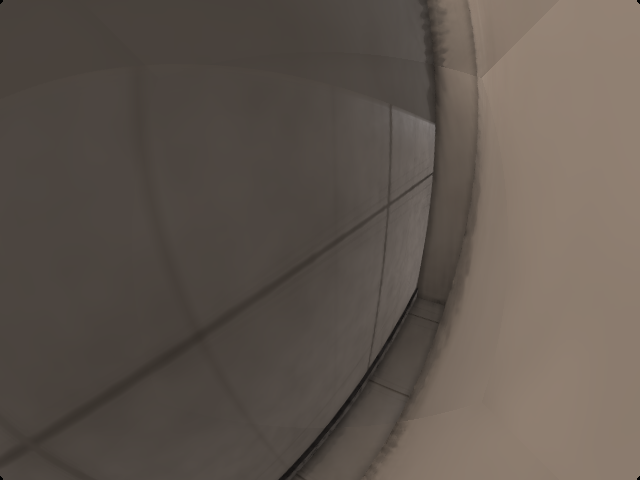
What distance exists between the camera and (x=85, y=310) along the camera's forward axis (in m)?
0.13

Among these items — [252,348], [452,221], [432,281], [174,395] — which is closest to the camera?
[174,395]

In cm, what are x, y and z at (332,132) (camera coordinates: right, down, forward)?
(2.1, -18.4, 38.2)

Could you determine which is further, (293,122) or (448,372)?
(293,122)

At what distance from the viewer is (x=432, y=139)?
1123mm

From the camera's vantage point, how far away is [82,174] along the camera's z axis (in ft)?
0.39

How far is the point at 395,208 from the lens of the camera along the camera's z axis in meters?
0.76

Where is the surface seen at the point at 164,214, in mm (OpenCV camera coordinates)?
(-147, -24, 193)

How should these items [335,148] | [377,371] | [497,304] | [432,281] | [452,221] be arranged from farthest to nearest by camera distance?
[432,281] > [452,221] > [377,371] > [335,148] > [497,304]

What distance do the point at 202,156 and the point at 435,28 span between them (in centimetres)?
151.7

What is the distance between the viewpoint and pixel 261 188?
28.8cm

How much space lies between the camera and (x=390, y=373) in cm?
108.6

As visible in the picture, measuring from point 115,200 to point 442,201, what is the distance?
1480 millimetres

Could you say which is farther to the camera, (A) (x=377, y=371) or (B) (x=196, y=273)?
(A) (x=377, y=371)

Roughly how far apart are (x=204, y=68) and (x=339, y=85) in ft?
0.85

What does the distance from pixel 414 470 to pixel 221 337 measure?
0.28 m

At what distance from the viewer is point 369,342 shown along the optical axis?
902 mm

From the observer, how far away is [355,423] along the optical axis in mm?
846

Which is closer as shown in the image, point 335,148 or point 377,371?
point 335,148

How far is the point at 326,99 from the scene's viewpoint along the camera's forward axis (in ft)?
1.14

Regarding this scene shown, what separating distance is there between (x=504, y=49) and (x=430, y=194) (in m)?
1.36

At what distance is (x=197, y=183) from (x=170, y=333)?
0.17 m

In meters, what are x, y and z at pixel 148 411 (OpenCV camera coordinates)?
(-0.214, 0.214, 0.189)
